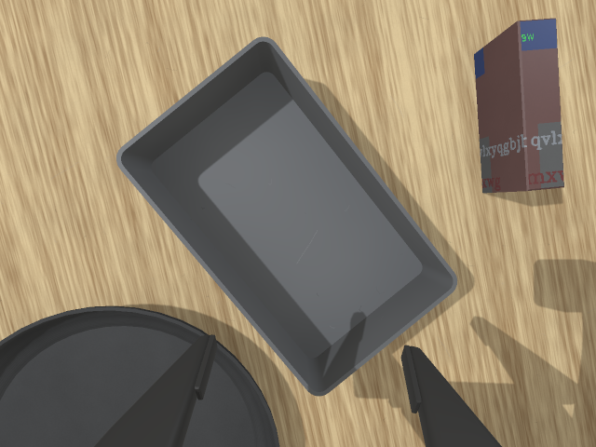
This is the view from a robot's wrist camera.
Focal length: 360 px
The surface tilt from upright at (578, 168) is 90°.
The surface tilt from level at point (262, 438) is 34°.
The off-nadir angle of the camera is 4°.
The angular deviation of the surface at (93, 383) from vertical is 90°.
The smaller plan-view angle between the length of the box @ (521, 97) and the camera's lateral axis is 85°.
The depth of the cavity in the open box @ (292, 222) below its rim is 0.040 metres.
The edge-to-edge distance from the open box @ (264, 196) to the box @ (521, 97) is 0.054 metres.
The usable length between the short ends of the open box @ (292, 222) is 0.153 metres.
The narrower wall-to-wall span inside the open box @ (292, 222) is 0.091 metres.
